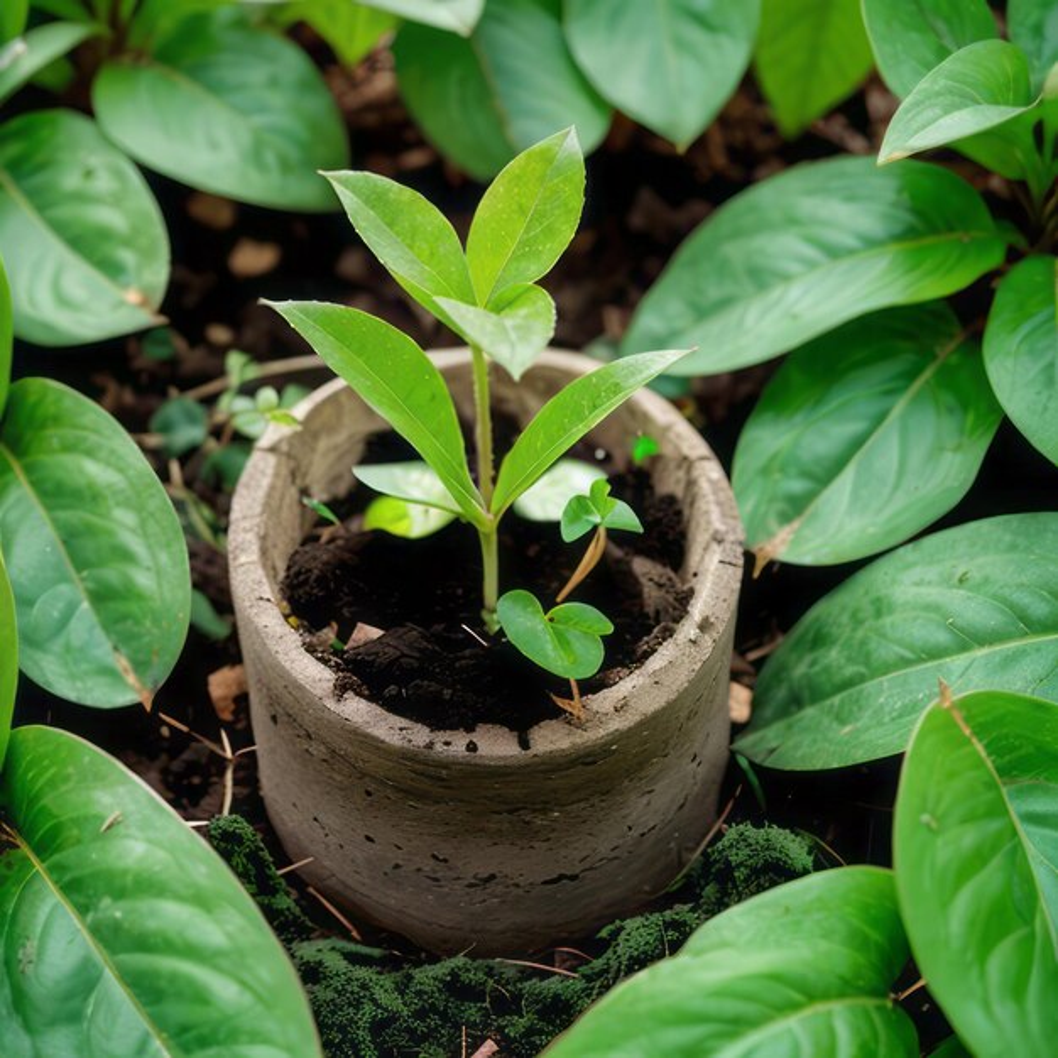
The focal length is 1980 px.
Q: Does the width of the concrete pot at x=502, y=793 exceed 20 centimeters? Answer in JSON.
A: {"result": false}
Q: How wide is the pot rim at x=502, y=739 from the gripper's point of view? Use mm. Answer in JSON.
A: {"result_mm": 118}
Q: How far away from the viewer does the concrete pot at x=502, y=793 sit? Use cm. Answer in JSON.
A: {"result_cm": 45.4}
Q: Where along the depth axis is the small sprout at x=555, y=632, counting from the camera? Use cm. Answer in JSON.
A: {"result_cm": 45.0}
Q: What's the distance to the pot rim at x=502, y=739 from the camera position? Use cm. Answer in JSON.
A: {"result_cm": 45.0}
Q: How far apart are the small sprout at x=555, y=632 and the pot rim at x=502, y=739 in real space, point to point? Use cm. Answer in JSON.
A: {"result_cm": 2.7}
